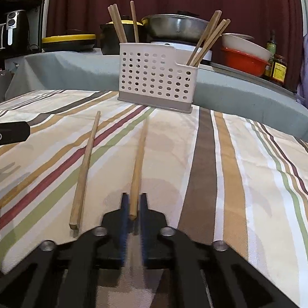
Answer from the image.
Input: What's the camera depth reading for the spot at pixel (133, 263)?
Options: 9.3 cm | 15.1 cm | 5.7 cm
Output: 9.3 cm
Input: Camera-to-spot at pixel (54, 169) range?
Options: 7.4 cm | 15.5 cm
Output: 15.5 cm
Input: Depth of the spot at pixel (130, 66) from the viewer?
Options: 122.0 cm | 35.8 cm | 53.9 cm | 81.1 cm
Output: 35.8 cm
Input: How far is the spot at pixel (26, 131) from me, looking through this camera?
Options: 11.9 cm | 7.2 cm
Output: 11.9 cm
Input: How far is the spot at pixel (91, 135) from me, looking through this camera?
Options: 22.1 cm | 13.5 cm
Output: 22.1 cm
